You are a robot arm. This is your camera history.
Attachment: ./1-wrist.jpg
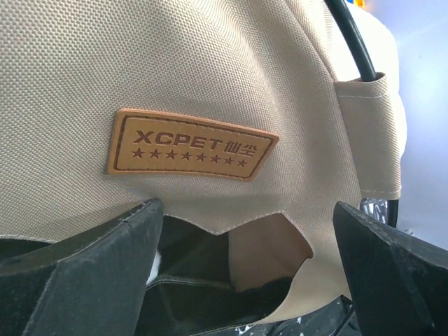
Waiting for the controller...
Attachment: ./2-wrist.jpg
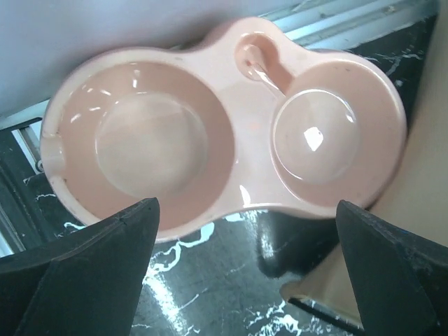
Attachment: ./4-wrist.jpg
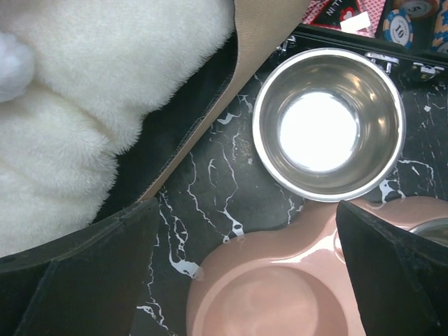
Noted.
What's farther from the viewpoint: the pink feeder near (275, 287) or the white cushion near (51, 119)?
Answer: The pink feeder.
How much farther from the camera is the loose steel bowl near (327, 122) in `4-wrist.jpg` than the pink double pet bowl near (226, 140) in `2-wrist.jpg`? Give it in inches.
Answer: 2.4 inches.
